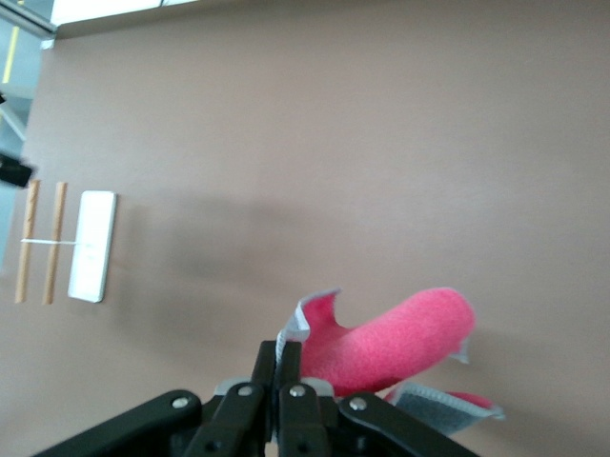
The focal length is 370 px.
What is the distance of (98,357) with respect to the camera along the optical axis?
767 millimetres

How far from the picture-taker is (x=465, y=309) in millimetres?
203

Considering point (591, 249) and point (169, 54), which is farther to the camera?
point (169, 54)

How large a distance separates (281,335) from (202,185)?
0.580 meters

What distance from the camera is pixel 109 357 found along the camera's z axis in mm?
752

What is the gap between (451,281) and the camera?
48.6cm

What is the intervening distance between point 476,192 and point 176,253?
20.84 inches

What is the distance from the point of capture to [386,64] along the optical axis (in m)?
0.562

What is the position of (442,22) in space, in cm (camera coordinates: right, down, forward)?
(19.6, -30.2, 53.1)

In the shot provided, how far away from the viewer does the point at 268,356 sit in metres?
0.145

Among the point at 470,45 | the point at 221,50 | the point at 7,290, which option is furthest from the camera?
the point at 7,290

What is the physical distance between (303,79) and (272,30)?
0.422 feet

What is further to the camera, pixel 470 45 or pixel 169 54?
pixel 169 54

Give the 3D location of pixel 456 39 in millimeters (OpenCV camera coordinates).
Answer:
(211, -271, 520)

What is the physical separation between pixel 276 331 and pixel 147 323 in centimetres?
29.4

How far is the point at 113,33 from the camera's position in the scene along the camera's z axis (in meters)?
0.876

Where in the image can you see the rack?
(55, 244)

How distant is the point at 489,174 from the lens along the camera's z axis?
18.94 inches
